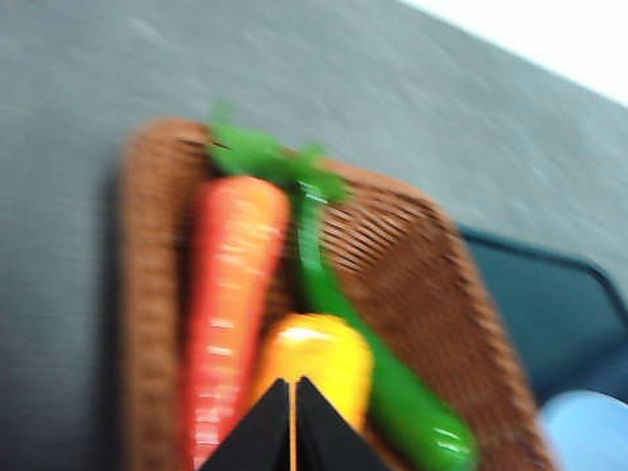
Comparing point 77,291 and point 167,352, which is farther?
point 77,291

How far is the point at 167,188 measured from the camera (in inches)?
10.86

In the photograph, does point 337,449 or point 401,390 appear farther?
point 401,390

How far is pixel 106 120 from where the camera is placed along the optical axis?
360mm

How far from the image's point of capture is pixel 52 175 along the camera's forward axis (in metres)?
0.312

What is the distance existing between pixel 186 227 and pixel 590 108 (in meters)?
0.796

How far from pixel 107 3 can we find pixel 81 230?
22.1 centimetres

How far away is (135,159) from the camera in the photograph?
0.849 feet

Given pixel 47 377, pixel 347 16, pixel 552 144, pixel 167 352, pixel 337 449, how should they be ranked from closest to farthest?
1. pixel 337 449
2. pixel 167 352
3. pixel 47 377
4. pixel 347 16
5. pixel 552 144

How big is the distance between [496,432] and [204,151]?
0.198 metres

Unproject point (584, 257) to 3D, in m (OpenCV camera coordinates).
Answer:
(0.255, 0.021, 0.569)

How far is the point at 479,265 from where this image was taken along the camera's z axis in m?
0.462

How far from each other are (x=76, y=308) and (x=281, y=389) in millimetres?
183

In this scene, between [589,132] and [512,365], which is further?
[589,132]

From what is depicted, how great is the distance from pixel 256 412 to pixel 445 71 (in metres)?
0.653

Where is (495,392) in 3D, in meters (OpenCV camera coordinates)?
(0.091, 0.078, 0.298)

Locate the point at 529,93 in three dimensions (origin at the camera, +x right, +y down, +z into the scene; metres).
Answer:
(0.284, -0.188, 0.799)

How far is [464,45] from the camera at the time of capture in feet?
2.601

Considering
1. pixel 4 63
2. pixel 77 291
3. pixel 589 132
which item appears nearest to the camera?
pixel 77 291

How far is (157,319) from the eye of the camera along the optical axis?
21.0cm

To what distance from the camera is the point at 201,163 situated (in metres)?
0.293

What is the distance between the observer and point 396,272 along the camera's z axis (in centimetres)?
36.1

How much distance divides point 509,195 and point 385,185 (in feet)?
0.886
